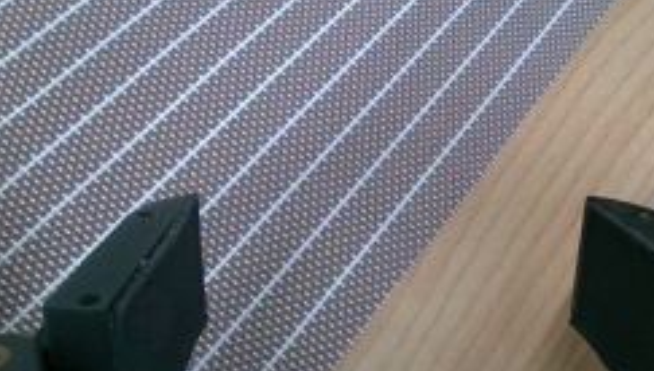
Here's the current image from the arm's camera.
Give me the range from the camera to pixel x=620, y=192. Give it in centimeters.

Estimated at 18.0 cm.

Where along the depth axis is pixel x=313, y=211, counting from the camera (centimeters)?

The depth is 15.7 cm.

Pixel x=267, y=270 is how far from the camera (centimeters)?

The depth is 15.0 cm.

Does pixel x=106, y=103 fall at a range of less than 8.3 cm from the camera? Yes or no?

No

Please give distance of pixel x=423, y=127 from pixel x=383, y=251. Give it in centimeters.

4.0 cm or so.

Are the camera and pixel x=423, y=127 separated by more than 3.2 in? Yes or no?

Yes

